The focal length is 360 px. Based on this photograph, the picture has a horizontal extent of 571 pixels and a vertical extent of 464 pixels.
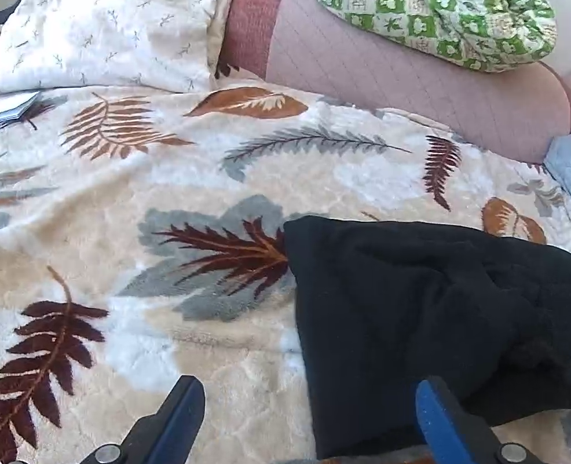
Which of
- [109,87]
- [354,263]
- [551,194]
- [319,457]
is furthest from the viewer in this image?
[551,194]

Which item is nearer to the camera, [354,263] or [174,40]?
[354,263]

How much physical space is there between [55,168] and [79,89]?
0.190 metres

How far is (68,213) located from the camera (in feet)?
0.801

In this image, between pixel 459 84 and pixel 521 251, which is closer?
pixel 521 251

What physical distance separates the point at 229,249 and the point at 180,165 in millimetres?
118

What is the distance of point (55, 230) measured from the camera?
0.230 m

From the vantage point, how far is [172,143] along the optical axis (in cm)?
35.0

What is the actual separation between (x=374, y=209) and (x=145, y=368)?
0.827 feet

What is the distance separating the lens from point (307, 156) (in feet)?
1.264

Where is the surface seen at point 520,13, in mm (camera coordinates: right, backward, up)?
(351, -390, 365)

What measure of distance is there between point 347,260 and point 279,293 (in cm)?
5.1

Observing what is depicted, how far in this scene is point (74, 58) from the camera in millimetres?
387

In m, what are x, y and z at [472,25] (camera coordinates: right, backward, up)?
(0.264, -0.413, 0.320)

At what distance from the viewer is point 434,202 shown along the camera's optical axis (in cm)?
37.5

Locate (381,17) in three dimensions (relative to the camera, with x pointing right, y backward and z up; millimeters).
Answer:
(138, -467, 338)

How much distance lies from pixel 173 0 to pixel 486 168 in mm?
550

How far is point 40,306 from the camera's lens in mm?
182

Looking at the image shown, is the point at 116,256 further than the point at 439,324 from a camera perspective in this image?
Yes

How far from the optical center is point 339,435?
5.81 inches

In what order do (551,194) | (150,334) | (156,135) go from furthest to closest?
1. (551,194)
2. (156,135)
3. (150,334)

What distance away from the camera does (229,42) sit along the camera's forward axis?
1.735 feet

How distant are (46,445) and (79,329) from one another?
0.072 m
